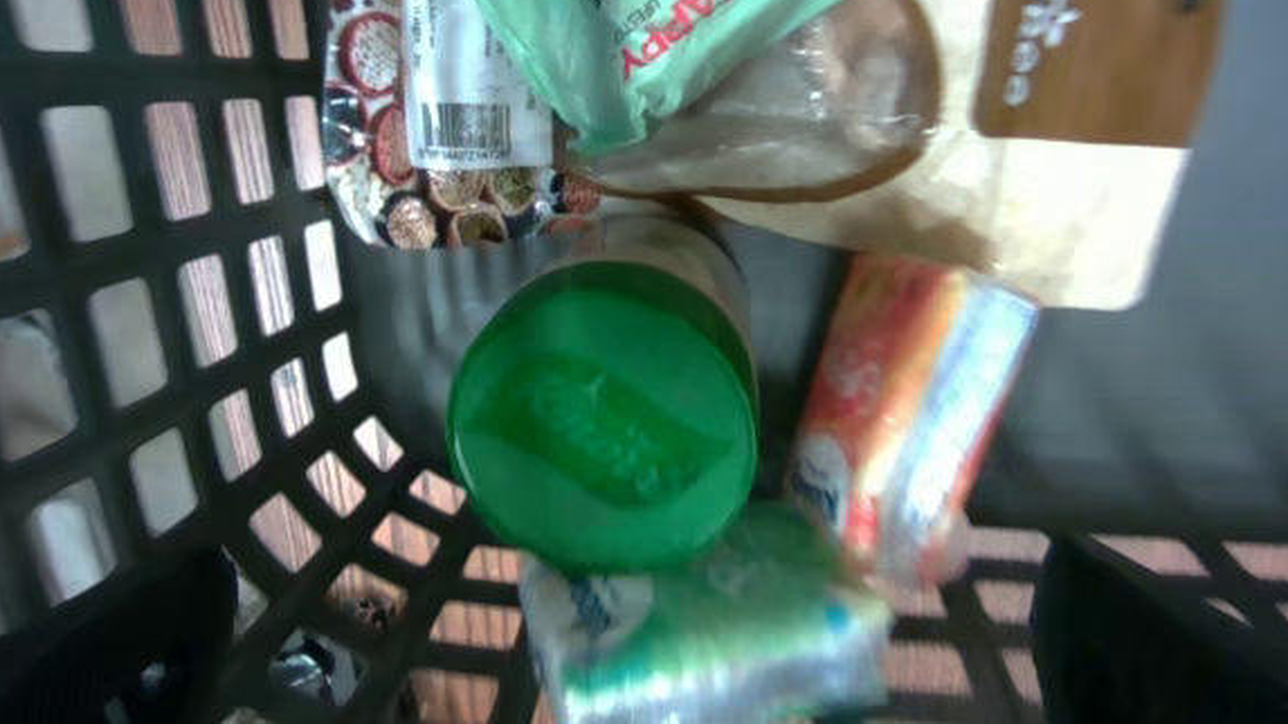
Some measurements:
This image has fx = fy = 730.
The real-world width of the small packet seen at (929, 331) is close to 4.5 centimetres.
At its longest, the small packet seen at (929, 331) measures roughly 7.0 centimetres.
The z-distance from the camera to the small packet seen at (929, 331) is 16.5 centimetres.
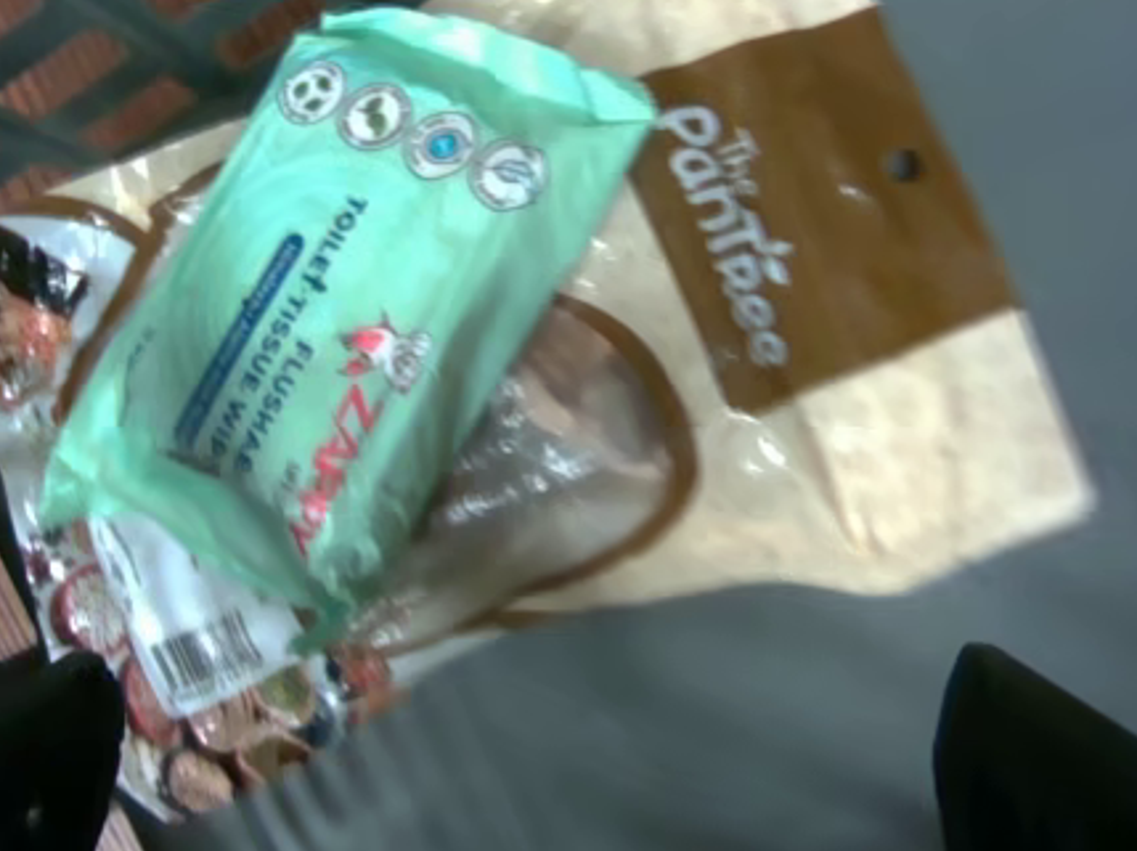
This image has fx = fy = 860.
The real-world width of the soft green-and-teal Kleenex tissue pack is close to 6.6 centimetres.
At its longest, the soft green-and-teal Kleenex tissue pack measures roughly 12.0 centimetres.
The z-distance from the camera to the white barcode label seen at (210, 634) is 18.7 centimetres.
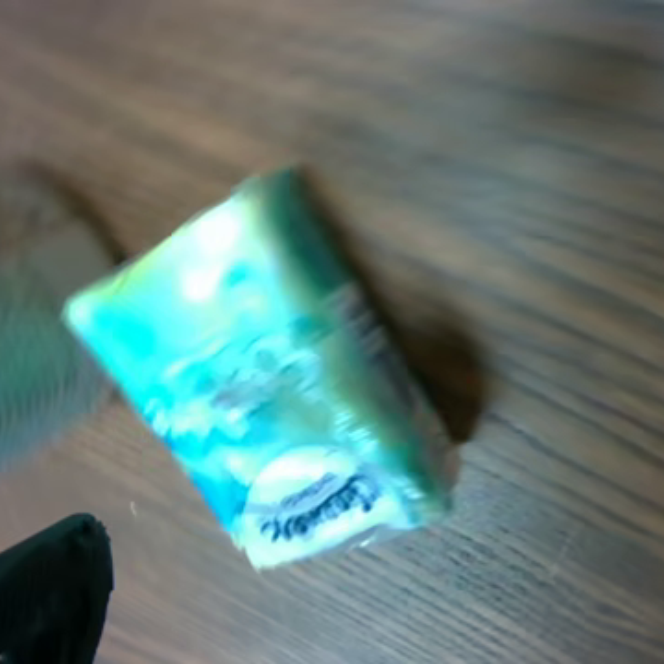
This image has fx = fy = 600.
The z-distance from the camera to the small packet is 10.9 centimetres.
